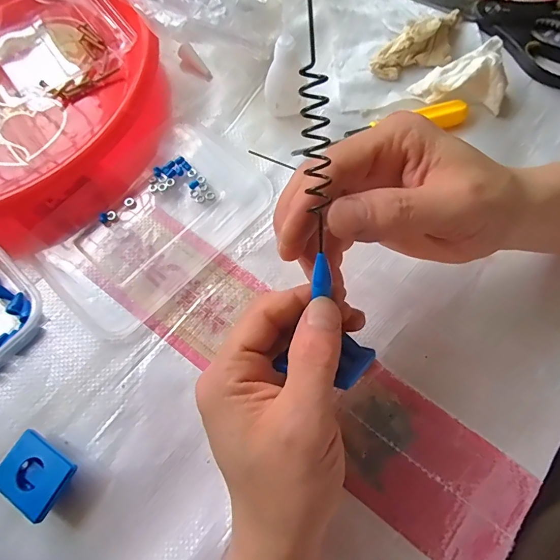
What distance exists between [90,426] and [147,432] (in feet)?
0.122

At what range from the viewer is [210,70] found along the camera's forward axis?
1.186 feet

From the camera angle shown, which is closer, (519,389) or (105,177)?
(519,389)

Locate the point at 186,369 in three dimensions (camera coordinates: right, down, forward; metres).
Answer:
(-0.063, 0.061, 0.268)

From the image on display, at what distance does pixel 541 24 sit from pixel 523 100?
9.3cm

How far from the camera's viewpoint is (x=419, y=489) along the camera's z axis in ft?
0.780

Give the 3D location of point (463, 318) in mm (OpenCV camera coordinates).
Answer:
(129, 27, 278)

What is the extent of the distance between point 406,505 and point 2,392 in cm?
27.2

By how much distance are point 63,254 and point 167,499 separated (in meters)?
0.189

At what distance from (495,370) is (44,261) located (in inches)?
13.00

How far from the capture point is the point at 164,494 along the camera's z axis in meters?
0.243

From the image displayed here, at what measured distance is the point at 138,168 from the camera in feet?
1.062

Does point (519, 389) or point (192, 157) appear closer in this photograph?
point (519, 389)

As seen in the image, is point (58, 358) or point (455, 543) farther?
point (58, 358)

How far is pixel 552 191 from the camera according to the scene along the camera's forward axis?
204 millimetres

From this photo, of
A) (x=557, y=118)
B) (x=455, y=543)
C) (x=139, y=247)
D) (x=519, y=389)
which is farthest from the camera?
(x=557, y=118)

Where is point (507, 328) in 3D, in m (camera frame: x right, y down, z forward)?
(0.158, 0.034, 0.275)

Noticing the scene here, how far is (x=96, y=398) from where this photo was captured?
0.858 feet

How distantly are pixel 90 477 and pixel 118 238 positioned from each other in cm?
16.5

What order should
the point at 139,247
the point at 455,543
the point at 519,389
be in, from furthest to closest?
the point at 139,247, the point at 519,389, the point at 455,543

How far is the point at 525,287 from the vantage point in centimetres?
28.0

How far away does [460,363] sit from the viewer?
10.49 inches

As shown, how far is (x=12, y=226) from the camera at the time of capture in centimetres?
30.9
